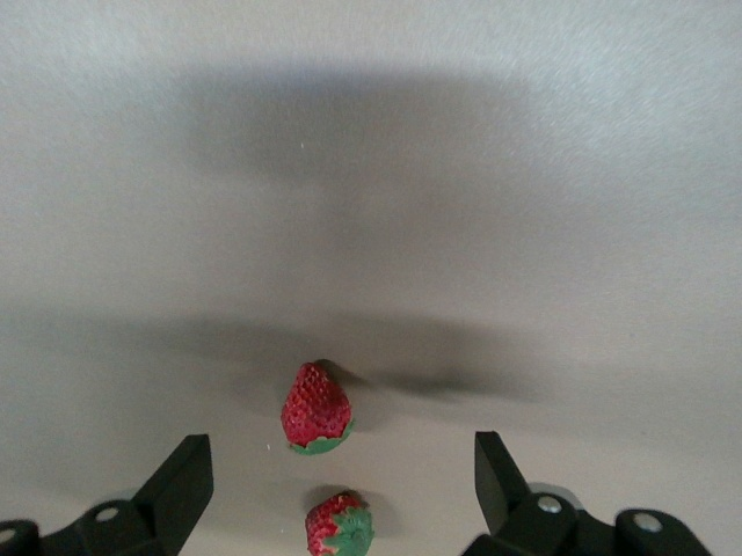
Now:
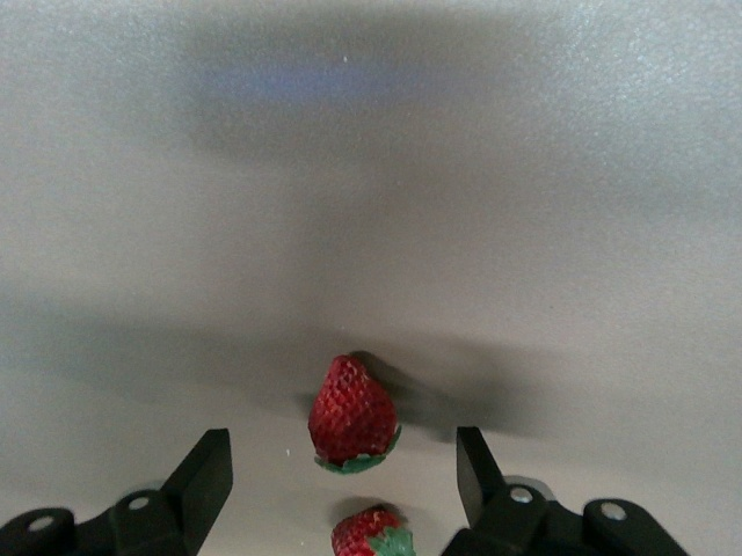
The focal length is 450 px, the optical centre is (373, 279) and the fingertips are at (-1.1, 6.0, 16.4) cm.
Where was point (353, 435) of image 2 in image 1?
[313, 422]
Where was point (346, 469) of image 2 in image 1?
[308, 450]
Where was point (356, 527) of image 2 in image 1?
[323, 508]
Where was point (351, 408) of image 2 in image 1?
[313, 402]
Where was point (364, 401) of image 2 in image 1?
[323, 396]
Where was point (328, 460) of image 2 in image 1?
[295, 442]
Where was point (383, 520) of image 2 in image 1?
[345, 502]
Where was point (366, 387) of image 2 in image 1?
[325, 386]
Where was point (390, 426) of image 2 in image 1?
[344, 415]
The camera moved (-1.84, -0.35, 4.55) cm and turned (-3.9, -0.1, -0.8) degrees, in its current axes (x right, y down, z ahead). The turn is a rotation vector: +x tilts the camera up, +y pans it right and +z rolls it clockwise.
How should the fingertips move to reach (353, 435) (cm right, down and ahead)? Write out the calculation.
In image 1: (313, 422)
Lens distortion: small
Corrected for the turn = (313, 422) rotated by (3.9, 0.1, 0.8) degrees = (313, 388)
Parallax in y = 388 - 435 = -47 px
Pixels from centre = 388 - 279 = 109 px
Depth = (focal length · move down - pixels from centre · move ahead) / parallax = (450 · (-0.35) - 109 · 4.55) / (-47) = (-157.5 - 495.95) / (-47) = -653.45 / (-47) = 13.9 cm
Right of the camera = (x - centre x) · depth / focal length = (353 - 373) · 13.9 / 450 = -0.6 cm
Down from the camera = (y - centre y) · depth / focal length = (435 - 279) · 13.9 / 450 = 4.8 cm
From the fingertips = (right, down, depth) - fingertips = (-0.6, 4.8, 13.9) - (-1.1, 6.0, 16.4) = (0.5, -1.2, -2.5) cm
Is that point where the fingertips would close? maybe
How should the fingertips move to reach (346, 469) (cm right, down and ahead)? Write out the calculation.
In image 1: (308, 450)
Lens distortion: small
Corrected for the turn = (308, 450) rotated by (3.9, 0.1, 0.8) degrees = (308, 415)
Parallax in y = 415 - 469 = -54 px
Pixels from centre = 415 - 279 = 136 px
Depth = (focal length · move down - pixels from centre · move ahead) / parallax = (450 · (-0.35) - 136 · 4.55) / (-54) = (-157.5 - 618.8) / (-54) = -776.3 / (-54) = 14.4 cm
Right of the camera = (x - centre x) · depth / focal length = (346 - 373) · 14.4 / 450 = -0.9 cm
Down from the camera = (y - centre y) · depth / focal length = (469 - 279) · 14.4 / 450 = 6.1 cm
From the fingertips = (right, down, depth) - fingertips = (-0.9, 6.1, 14.4) - (-1.1, 6.0, 16.4) = (0.2, 0.1, -2.0) cm
Is that point where the fingertips would close? yes
